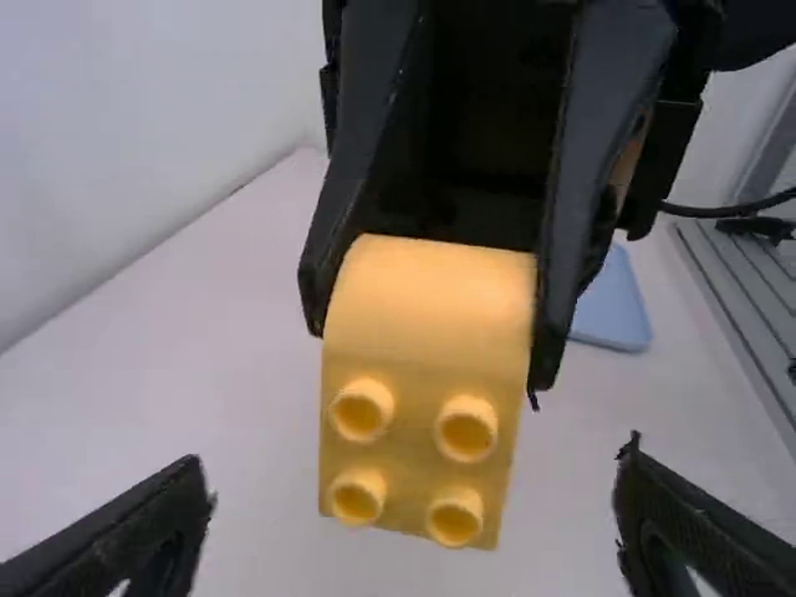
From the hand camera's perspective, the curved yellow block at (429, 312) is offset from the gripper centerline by 0.04 metres up.
